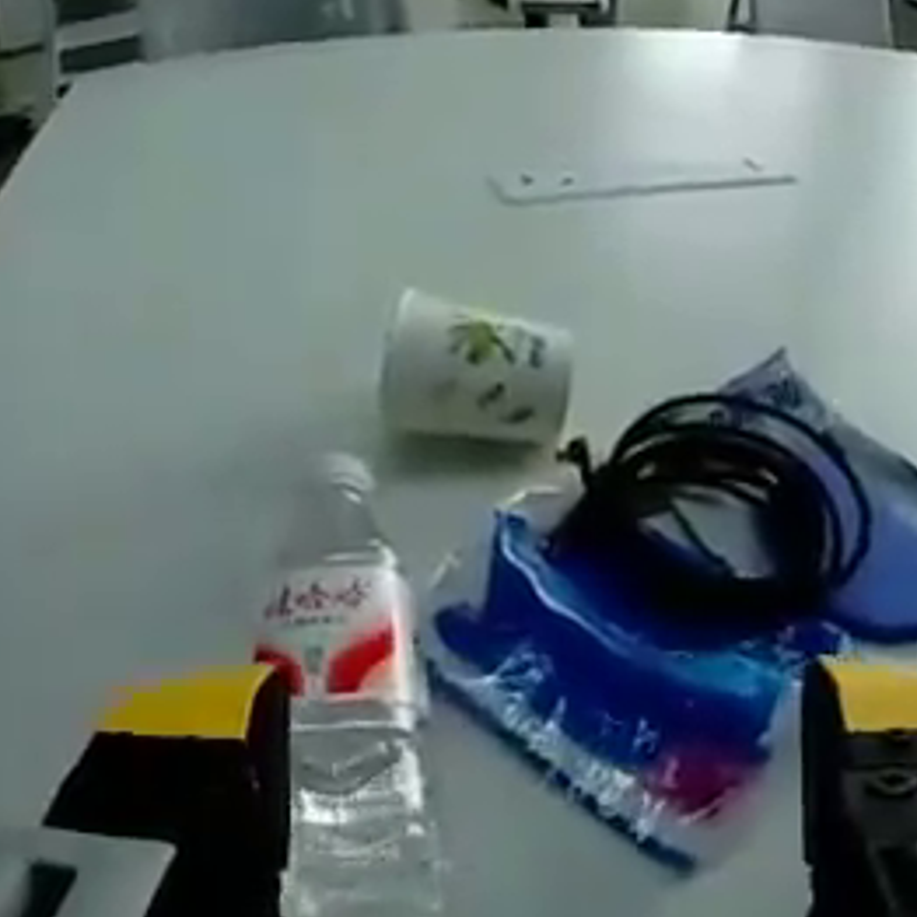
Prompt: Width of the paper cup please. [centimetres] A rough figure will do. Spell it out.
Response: six centimetres

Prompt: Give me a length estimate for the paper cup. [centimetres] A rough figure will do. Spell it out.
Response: eight centimetres

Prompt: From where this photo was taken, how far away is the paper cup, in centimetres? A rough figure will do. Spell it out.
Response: thirty-one centimetres

